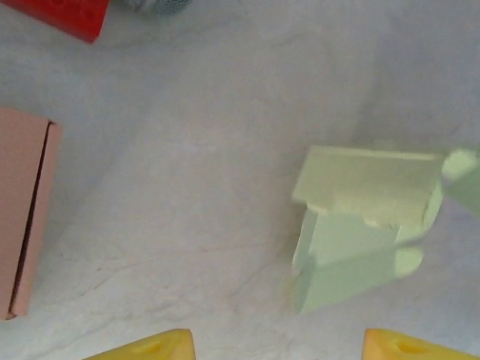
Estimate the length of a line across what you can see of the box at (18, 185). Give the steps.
Actual size ≈ 10.0 cm
Endpoints: (18, 110), (18, 314)
Apparent size = 314 - 110 = 204 px
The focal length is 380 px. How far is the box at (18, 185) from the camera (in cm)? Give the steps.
Depth = focal length * actual size / apparent size = 380 * 10.0 / 204 = 18.6 cm
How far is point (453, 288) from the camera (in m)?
0.536
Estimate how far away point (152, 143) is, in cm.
25.7
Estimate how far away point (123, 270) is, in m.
0.254
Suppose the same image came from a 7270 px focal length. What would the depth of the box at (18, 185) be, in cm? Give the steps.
Depth = focal length * actual size / apparent size = 7270 * 10.0 / 204 = 356.4 cm
